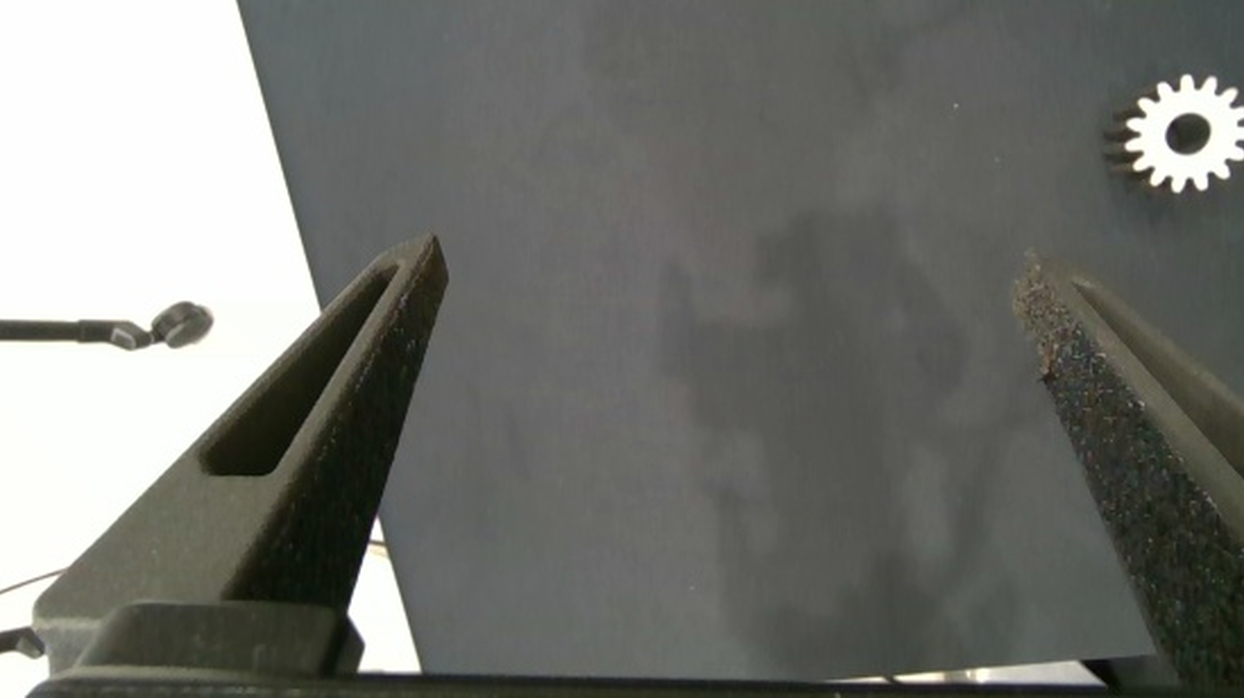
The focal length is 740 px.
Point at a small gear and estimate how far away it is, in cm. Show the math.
Position in the image: (1190, 107)
Endpoints: (1183, 185), (1194, 84)
Size in pixels = sqrt((1194 - 1183)^2 + (185 - 84)^2) = 102 px
Physical size ≈ 3.7 cm
Distance = focal length * physical size / size in pixels = 740 * 3.7 / 102 = 26.8 cm
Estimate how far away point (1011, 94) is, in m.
0.303
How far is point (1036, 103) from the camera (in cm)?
30.1
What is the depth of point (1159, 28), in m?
0.288
